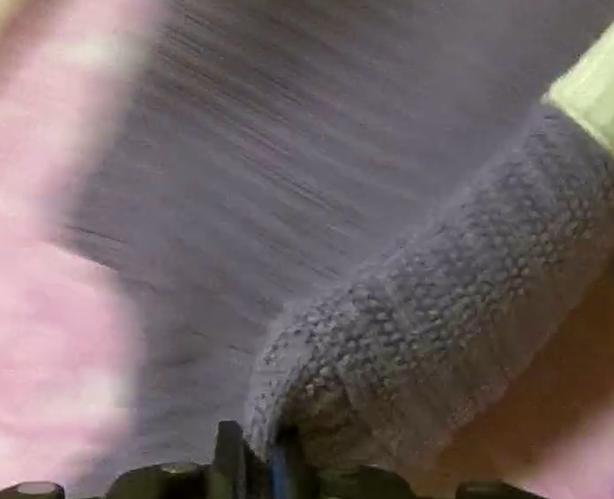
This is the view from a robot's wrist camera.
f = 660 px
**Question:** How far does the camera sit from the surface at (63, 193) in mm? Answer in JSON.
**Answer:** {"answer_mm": 394}

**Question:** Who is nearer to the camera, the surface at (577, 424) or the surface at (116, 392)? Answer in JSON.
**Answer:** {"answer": "surface at (577, 424)"}

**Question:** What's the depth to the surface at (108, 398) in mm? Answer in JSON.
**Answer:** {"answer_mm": 298}

